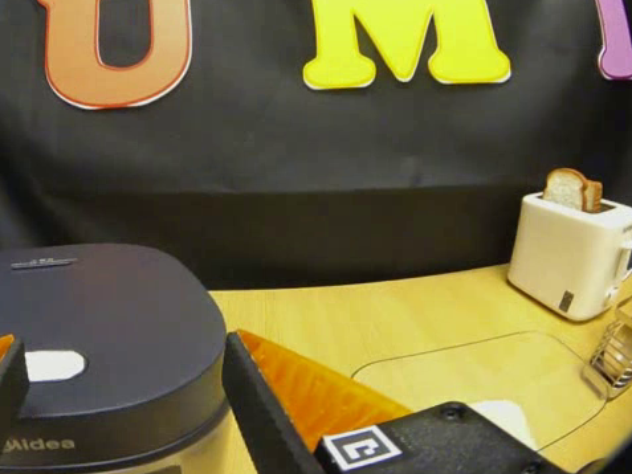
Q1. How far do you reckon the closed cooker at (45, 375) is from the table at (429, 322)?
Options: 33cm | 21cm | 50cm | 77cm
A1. 50cm

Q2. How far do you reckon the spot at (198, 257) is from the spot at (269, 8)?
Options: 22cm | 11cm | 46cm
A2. 46cm

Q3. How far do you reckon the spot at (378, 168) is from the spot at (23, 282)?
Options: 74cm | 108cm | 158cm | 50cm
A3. 50cm

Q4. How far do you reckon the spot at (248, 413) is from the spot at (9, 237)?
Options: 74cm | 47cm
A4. 74cm

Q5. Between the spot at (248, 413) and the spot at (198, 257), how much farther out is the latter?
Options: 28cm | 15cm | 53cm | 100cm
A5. 53cm

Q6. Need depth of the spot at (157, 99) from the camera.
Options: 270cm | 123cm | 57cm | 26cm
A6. 57cm

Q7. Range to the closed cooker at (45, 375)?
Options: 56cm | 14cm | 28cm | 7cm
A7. 14cm

